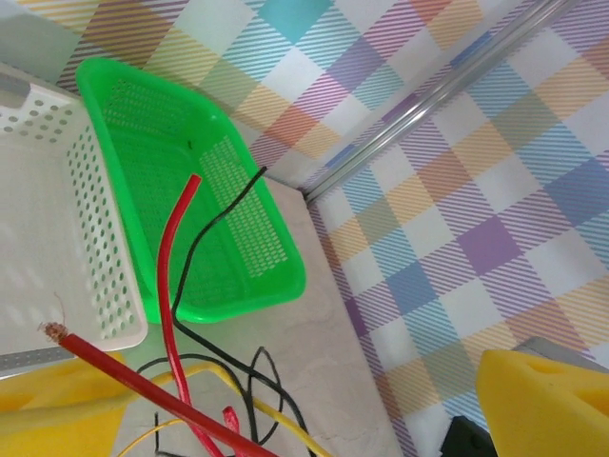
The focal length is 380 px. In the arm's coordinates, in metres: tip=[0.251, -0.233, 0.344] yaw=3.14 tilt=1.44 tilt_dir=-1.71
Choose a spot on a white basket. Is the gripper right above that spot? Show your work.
White basket: pixel (105, 286)
Where the gripper would land: below the picture
Offset right in the picture ≈ 0.001 m
Offset up in the picture ≈ 0.214 m
Picture right, in the arm's axes = (cos(yaw), sin(yaw)) = (cos(3.14), sin(3.14)) = (-1.000, 0.002)
Picture up, in the arm's axes = (-sin(yaw), cos(yaw)) = (-0.002, -1.000)
Move = offset right × picture right + offset up × picture up = 0.001 × (-1.000, 0.002) + 0.214 × (-0.002, -1.000) = (-0.001, -0.214) m
Target = tip + move = (0.251, -0.233) + (-0.001, -0.214) = (0.250, -0.447) m
Distance to move = √((-0.001)² + (-0.214)²) = 0.214 m
Lined up (within 0.02 m)? 0.214 ≥ 0.02, so no
